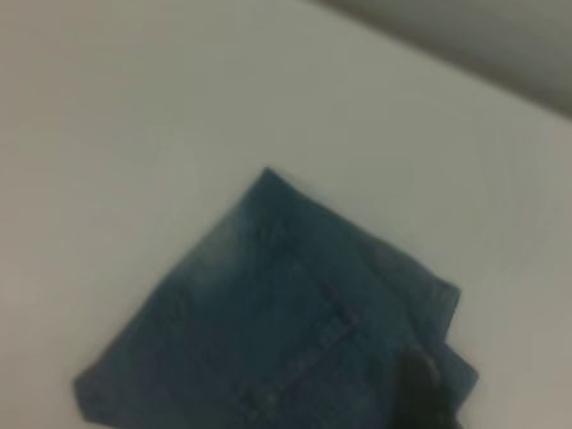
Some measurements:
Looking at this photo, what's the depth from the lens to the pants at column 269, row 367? about 0.619 m
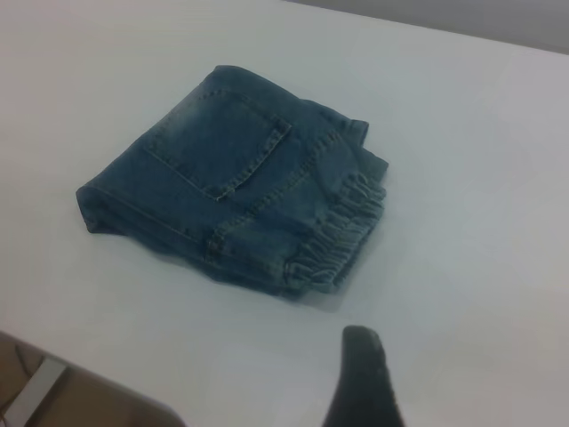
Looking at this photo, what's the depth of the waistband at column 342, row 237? about 0.479 m
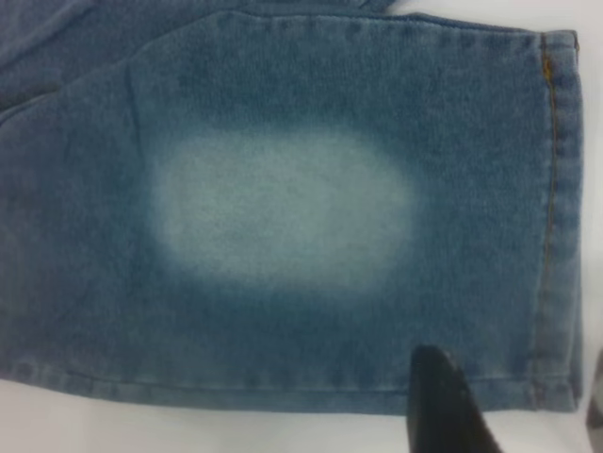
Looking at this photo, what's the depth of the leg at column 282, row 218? about 0.323 m
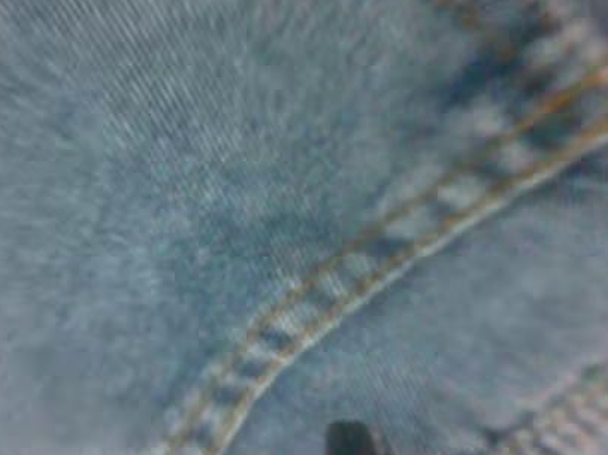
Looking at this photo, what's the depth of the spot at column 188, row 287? about 0.172 m
